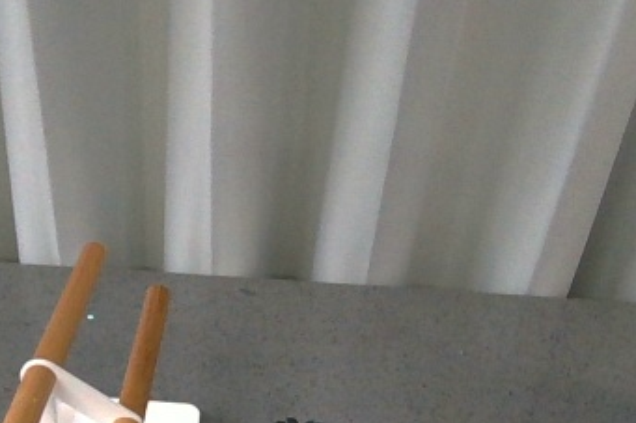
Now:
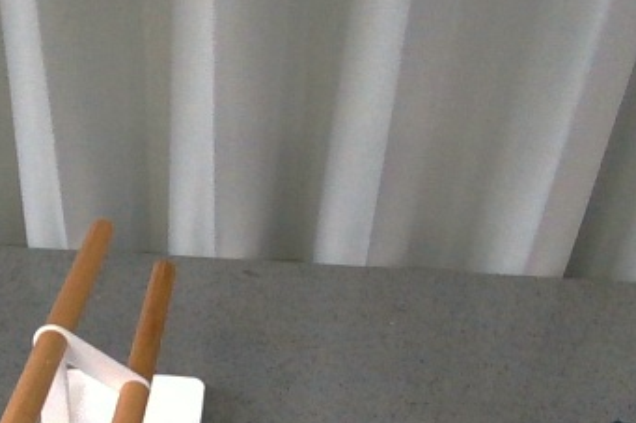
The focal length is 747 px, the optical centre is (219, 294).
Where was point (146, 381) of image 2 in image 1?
[138, 416]
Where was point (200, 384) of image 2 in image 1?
[195, 411]
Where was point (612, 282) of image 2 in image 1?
[618, 303]
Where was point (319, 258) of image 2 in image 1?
[319, 275]
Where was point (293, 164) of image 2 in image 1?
[293, 180]
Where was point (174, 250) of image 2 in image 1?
[170, 267]
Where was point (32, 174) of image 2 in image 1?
[24, 188]
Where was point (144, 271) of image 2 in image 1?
[139, 289]
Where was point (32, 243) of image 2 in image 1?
[24, 259]
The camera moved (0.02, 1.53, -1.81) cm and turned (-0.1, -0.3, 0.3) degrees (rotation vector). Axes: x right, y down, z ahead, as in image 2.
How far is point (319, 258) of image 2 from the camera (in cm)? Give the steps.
Match in image 1: (319, 275)
Lens distortion: small
Without the rotation = (319, 275) rotated by (0.1, 0.3, -0.3) degrees = (323, 273)
Shift in y = 273 - 258 = 15 px
Pixels from centre = 273 - 294 = -21 px
Depth = (focal length * move down - pixels from centre * move ahead) / shift = (747 * 1.53 - (-21) * (-1.81)) / 15 = (1142.91 - 38.01) / 15 = 1104.9 / 15 = 73.7 cm
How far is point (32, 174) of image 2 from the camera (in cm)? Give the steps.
Match in image 1: (24, 188)
Lens distortion: small
Without the rotation = (24, 188) rotated by (0.1, 0.3, -0.3) degrees = (28, 188)
Shift in y = 188 - 174 = 14 px
Pixels from centre = 188 - 294 = -106 px
Depth = (focal length * move down - pixels from centre * move ahead) / shift = (747 * 1.53 - (-106) * (-1.81)) / 14 = (1142.91 - 191.86) / 14 = 951.05 / 14 = 67.9 cm
